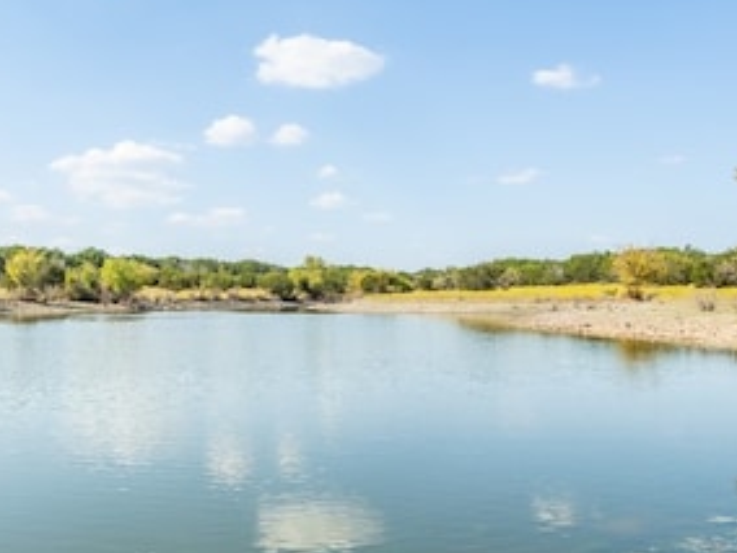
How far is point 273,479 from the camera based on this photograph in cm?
1642

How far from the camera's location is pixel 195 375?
112 ft

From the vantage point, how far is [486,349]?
170 feet

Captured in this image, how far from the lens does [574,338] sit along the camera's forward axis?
62.8 m

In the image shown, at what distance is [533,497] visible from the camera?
1604 cm

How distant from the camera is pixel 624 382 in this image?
115 feet

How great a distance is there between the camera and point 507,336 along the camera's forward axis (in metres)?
64.9
